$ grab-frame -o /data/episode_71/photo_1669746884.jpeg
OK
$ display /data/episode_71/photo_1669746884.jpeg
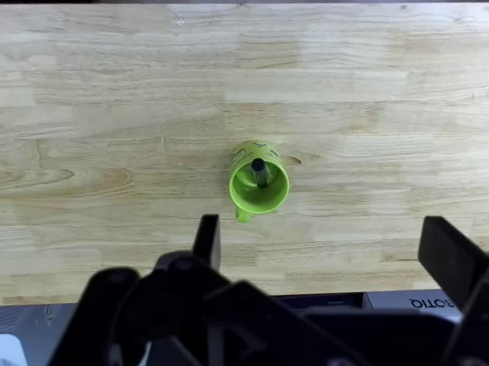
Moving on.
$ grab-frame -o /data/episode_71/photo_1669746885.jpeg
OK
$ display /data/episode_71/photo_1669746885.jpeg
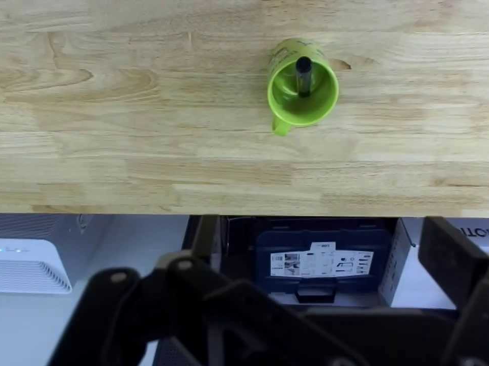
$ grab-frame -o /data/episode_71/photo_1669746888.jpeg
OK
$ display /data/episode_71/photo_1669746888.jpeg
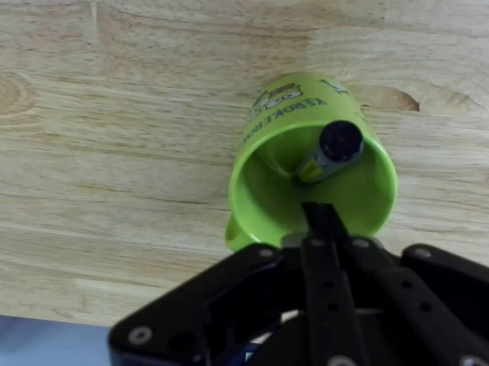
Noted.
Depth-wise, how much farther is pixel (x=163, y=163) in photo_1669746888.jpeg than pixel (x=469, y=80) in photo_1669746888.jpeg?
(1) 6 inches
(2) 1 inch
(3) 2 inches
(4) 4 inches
(3) 2 inches
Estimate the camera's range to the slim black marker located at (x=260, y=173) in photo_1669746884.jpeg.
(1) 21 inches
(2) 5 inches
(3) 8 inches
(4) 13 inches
(1) 21 inches
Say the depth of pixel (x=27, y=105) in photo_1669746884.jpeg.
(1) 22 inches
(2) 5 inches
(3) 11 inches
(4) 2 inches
(1) 22 inches
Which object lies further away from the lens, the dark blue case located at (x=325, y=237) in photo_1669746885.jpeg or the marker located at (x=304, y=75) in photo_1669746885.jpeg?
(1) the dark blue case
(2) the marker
(1) the dark blue case
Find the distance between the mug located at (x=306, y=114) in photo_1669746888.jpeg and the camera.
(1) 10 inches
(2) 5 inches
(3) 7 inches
(3) 7 inches
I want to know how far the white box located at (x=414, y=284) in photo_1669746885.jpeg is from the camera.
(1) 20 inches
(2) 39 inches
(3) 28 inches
(2) 39 inches
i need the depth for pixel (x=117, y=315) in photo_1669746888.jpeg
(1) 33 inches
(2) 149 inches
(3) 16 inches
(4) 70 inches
(3) 16 inches
